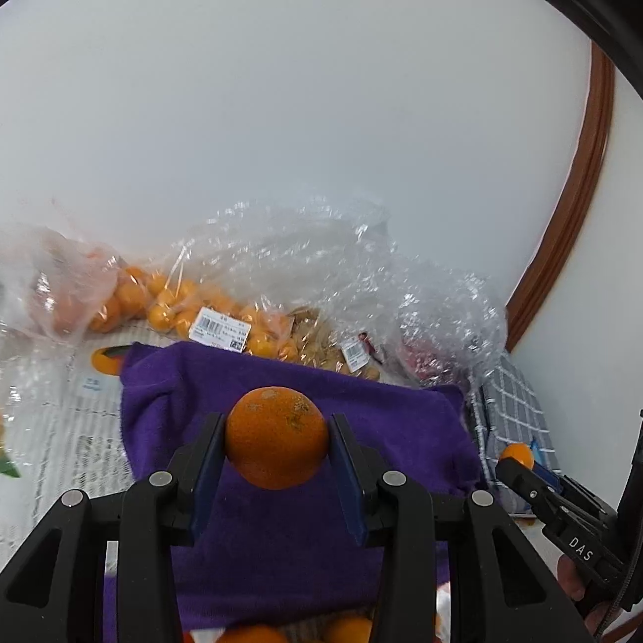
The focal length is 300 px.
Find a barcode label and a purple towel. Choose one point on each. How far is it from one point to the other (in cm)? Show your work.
Barcode label: pixel (213, 329), depth ≈ 30.8 cm
Purple towel: pixel (274, 557), depth ≈ 17.1 cm
Gap in the image plane ≈ 17.3 cm
Depth gap = 30.8 − 17.1 = 13.7 cm
Total distance = √(gap in the image plane² + depth gap²) = √(17.3² + 13.7²) = 22.1 cm
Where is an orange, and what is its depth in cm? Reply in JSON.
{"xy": [277, 434], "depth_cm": 10.2}
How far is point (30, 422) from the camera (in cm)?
17.3
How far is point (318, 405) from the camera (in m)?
0.300
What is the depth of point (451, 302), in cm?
32.6
